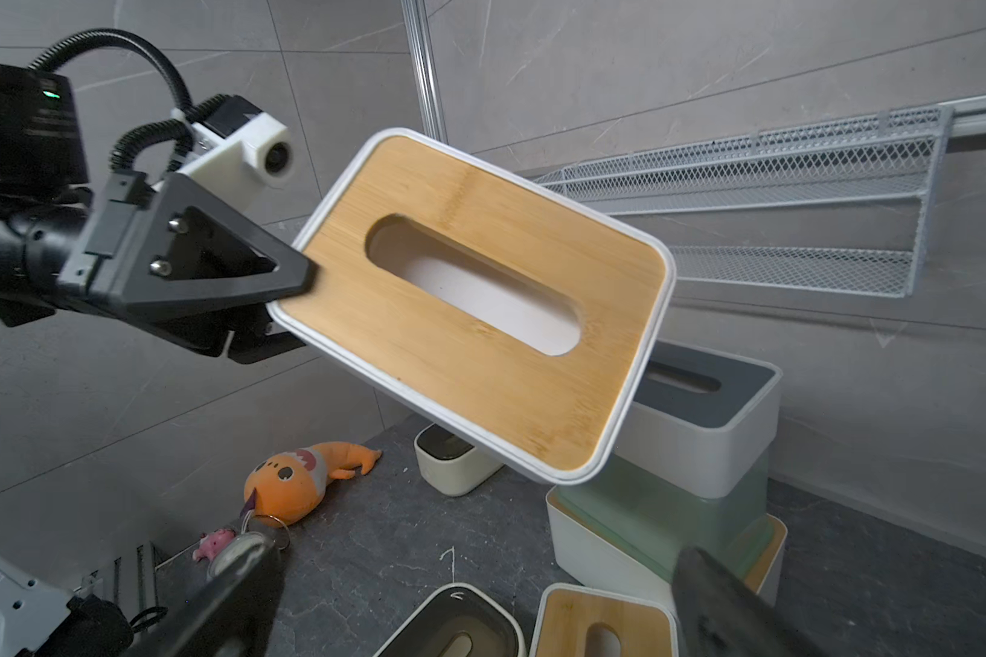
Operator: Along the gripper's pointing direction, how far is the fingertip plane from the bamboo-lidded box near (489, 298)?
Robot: 13.3 cm
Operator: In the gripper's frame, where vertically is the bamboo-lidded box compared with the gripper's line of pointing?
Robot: up by 0.9 cm
